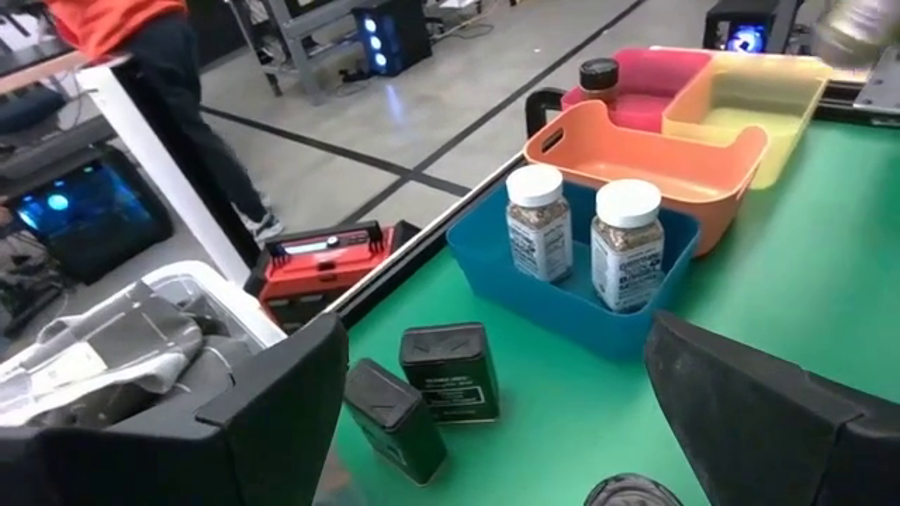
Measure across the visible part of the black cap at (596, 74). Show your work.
Actual size ≈ 4.2 cm
Edge pixels: (580, 74), (618, 74)
Apparent size = 618 − 580 = 38 px
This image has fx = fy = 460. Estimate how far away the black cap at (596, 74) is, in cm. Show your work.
Depth = focal length × actual size / apparent size = 460 × 4.2 / 38 = 50.8 cm
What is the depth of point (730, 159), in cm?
44.8
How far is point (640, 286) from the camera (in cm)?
36.4
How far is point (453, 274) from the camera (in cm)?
47.4
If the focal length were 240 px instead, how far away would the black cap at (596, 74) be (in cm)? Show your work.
Depth = focal length × actual size / apparent size = 240 × 4.2 / 38 = 26.5 cm
